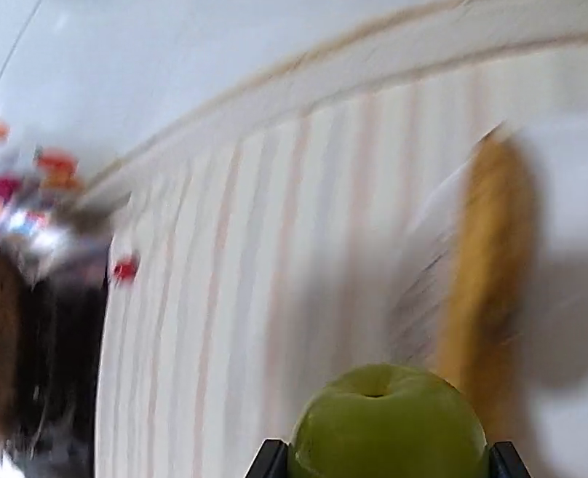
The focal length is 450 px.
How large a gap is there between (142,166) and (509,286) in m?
0.426

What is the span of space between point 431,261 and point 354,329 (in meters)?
0.071

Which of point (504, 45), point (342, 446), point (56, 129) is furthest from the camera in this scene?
point (56, 129)

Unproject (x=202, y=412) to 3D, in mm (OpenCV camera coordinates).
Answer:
(-79, 137, 345)

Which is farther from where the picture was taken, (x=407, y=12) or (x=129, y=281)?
(x=129, y=281)

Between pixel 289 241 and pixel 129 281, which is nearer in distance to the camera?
pixel 289 241

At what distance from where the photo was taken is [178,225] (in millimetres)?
453

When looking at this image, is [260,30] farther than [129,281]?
No

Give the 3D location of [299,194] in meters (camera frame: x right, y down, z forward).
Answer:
(0.004, -0.034, 0.343)

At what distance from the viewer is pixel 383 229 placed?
0.918ft

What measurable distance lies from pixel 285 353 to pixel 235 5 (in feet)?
0.803

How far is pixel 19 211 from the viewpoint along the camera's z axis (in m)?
0.658

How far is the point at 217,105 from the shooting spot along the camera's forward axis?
0.393 m

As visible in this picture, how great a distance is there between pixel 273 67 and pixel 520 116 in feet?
0.632

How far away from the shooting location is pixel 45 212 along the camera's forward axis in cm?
66.7

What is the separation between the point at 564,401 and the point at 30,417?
0.605 meters

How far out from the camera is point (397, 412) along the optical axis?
0.314 feet

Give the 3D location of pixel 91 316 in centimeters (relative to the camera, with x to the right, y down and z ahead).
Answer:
(-27.5, 8.9, 55.6)

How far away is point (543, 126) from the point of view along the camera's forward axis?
0.643 ft

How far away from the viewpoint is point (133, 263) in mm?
502

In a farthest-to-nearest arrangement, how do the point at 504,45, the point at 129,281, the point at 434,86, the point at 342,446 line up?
the point at 129,281
the point at 434,86
the point at 504,45
the point at 342,446

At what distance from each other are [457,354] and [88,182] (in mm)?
544

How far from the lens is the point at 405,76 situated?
30.9cm
